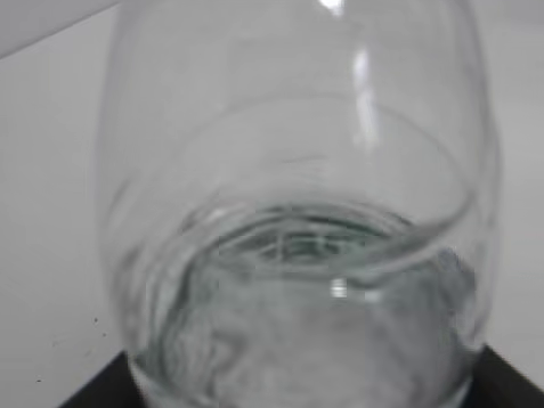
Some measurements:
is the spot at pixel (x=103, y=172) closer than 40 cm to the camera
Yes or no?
Yes.
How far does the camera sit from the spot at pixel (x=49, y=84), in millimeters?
Approx. 451 mm.
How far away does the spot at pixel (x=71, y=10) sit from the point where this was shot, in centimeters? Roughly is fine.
Approx. 57 cm.
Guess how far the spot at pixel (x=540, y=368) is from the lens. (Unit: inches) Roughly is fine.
Approx. 8 in.
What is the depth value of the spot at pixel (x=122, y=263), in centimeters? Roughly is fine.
Approx. 27 cm.
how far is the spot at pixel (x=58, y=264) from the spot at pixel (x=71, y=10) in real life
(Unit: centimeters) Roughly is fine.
Approx. 38 cm.
